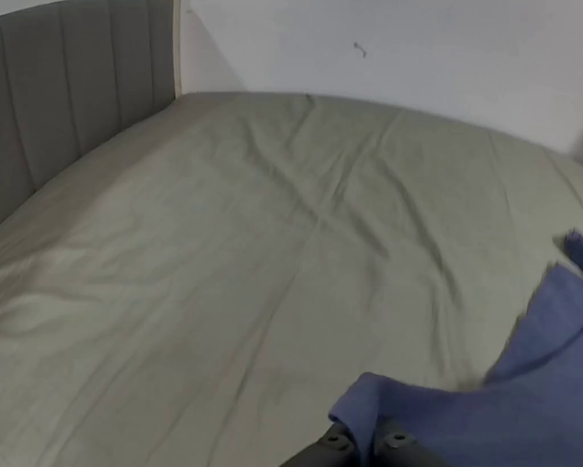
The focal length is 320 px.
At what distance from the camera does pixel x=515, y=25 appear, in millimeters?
707 mm or so.

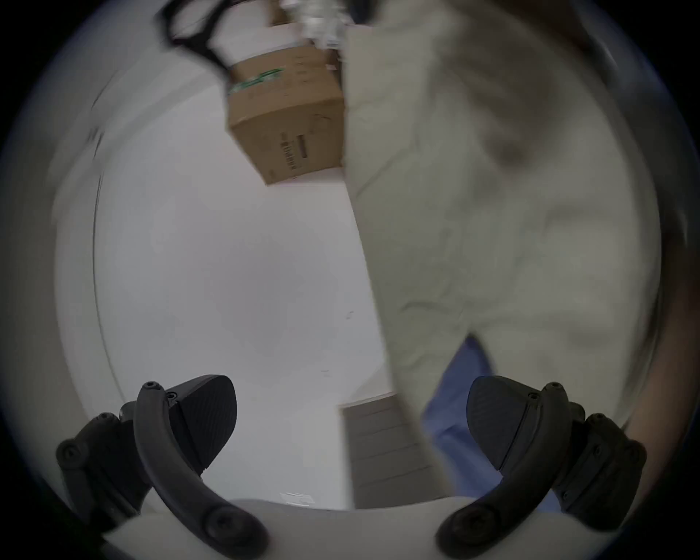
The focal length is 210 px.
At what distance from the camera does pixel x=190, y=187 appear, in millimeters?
1093 mm or so.

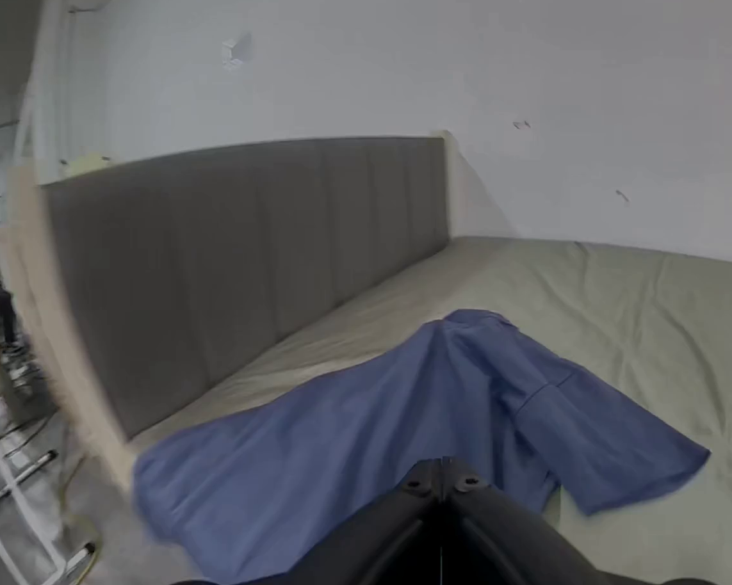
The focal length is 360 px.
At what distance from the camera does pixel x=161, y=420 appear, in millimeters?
472 mm or so.

